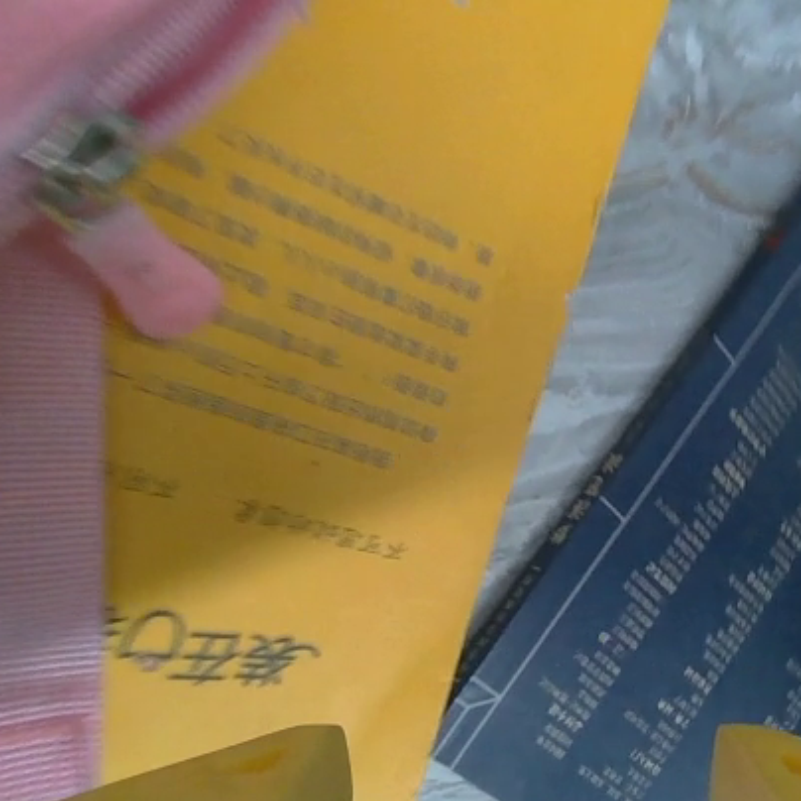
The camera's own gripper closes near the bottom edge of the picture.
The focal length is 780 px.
Operator: the 3d offset from hand to the yellow book @ (371, 298) in hand frame
[centimetres] Roughly is fine. Answer in JSON. Count right and down and forward as positive.
Robot: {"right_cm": -3, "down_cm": -4, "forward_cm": 7}
Operator: Can you see if the navy book @ (768, 536) is left of the fingertips? Answer in JSON.
Robot: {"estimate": false}
Operator: Is the navy book @ (768, 536) still farther away than 8.2 cm along the line the tool tip is pointing? Answer in JSON.
Robot: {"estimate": true}
